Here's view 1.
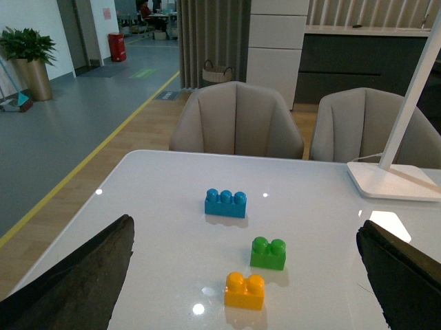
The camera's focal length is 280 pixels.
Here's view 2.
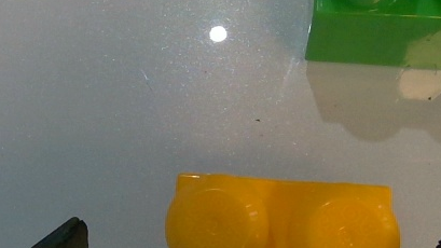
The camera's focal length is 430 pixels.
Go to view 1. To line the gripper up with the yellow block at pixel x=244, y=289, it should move 31 mm right and 310 mm down.
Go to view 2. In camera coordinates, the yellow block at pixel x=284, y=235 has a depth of 118 mm.
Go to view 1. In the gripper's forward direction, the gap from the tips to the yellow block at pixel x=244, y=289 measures 199 mm.
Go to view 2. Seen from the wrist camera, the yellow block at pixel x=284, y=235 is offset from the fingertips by 8 mm right.
